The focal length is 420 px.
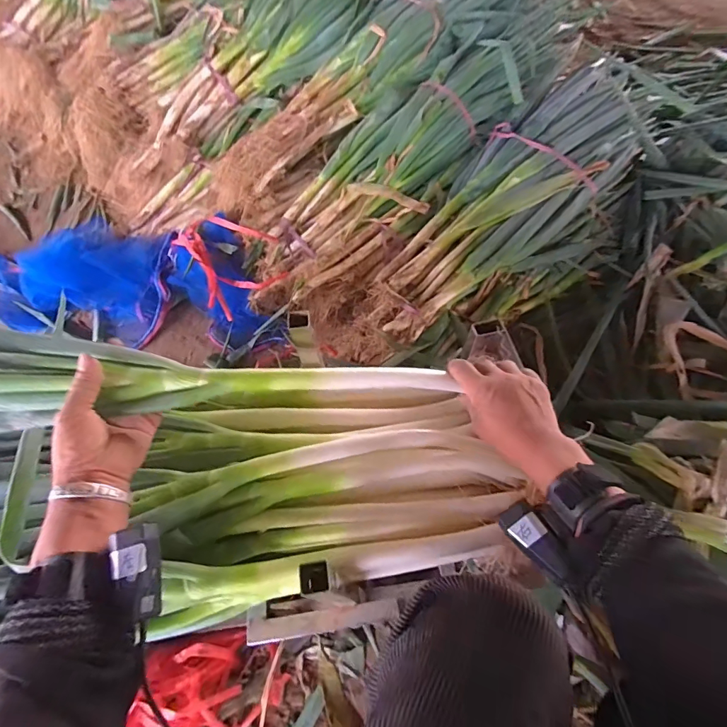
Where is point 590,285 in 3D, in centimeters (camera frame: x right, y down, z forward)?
(55.1, -19.0, 101.4)

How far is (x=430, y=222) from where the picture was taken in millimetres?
931

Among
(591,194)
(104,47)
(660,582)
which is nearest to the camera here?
(660,582)

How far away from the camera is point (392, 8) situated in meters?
1.06

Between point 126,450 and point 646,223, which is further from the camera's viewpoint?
point 646,223

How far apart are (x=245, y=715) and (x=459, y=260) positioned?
0.90 m

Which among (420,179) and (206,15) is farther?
(206,15)

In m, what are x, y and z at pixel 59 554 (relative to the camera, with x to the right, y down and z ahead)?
(-0.242, 0.152, 0.331)

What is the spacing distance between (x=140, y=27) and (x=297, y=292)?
111.9 cm

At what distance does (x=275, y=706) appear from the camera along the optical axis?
26.13 inches

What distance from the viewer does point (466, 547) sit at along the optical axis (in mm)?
492

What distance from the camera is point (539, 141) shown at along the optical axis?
35.78 inches

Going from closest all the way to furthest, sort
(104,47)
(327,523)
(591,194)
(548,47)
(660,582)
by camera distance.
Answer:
(660,582) → (327,523) → (591,194) → (548,47) → (104,47)

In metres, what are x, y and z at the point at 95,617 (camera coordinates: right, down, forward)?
(-0.199, 0.188, 0.309)

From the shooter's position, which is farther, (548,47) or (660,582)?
(548,47)

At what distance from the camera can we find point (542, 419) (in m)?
0.41

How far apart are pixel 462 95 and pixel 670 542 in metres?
0.96

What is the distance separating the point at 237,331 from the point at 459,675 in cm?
83.9

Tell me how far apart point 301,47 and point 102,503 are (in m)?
1.21

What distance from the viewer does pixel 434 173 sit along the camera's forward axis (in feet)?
3.20

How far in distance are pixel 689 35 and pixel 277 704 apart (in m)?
2.66

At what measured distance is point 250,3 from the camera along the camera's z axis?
3.714 feet

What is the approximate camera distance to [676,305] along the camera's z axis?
3.066 feet
